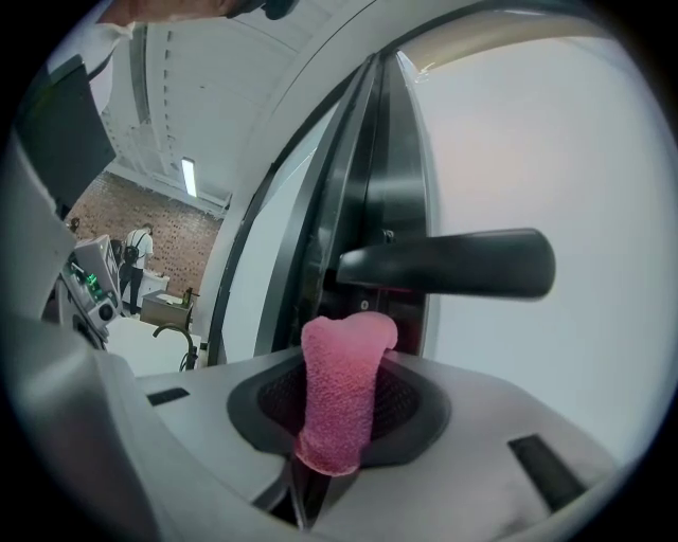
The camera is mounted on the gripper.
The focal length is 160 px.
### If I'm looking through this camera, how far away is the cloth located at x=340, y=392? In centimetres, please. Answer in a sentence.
Seen from the camera, the cloth located at x=340, y=392 lies at a depth of 7.6 cm.

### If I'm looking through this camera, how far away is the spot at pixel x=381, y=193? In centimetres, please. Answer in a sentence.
Seen from the camera, the spot at pixel x=381, y=193 lies at a depth of 16.3 cm.

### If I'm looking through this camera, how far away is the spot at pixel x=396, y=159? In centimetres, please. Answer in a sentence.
Seen from the camera, the spot at pixel x=396, y=159 lies at a depth of 16.6 cm.

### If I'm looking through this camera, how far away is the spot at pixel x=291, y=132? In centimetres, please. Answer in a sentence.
Seen from the camera, the spot at pixel x=291, y=132 lies at a depth of 129.6 cm.

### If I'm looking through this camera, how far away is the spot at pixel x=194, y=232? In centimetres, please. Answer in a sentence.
Seen from the camera, the spot at pixel x=194, y=232 lies at a depth of 249.8 cm.

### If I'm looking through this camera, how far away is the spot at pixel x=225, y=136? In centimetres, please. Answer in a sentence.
Seen from the camera, the spot at pixel x=225, y=136 lies at a depth of 138.5 cm.

